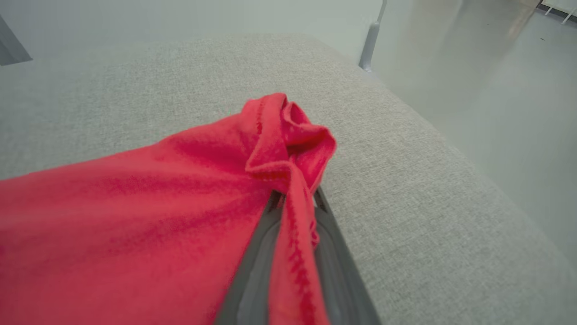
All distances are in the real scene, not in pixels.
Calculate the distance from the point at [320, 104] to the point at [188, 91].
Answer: 12.0 centimeters
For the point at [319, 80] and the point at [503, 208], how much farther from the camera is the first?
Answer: 8.9 centimeters
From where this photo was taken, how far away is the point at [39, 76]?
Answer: 20.2 centimeters
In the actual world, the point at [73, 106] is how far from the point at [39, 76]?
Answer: 8.3 centimeters
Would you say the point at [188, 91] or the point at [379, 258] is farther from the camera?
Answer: The point at [188, 91]
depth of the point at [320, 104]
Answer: 20.7 centimeters
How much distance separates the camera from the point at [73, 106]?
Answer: 17.3 centimeters
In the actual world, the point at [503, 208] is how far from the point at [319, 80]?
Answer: 18.8 centimeters
